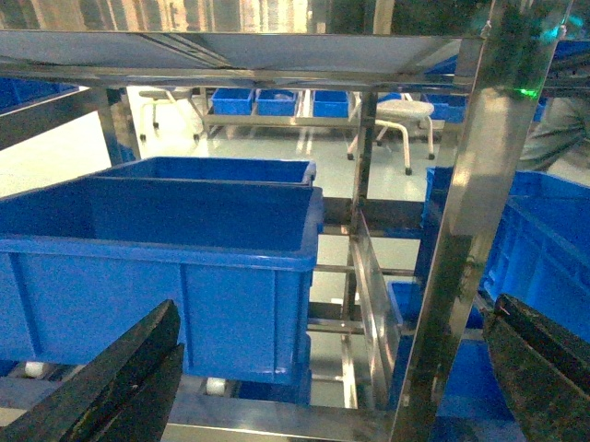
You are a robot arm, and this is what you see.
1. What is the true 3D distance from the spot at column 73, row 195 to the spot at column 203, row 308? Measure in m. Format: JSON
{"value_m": 0.462}
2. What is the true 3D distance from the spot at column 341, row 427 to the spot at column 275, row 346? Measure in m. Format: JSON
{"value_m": 0.111}
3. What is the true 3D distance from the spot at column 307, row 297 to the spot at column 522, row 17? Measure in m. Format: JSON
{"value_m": 0.308}
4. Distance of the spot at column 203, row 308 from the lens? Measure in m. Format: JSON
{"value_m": 0.401}
